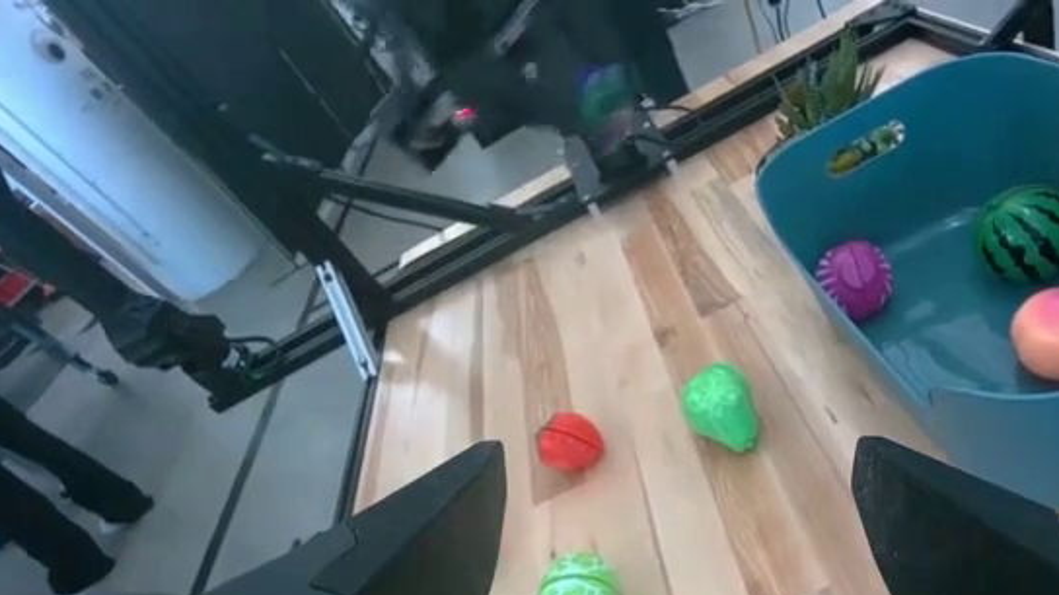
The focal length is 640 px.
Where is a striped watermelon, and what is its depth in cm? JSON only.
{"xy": [1032, 232], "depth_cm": 38.8}
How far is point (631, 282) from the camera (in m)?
0.626
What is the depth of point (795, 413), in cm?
43.0
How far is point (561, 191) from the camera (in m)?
0.806
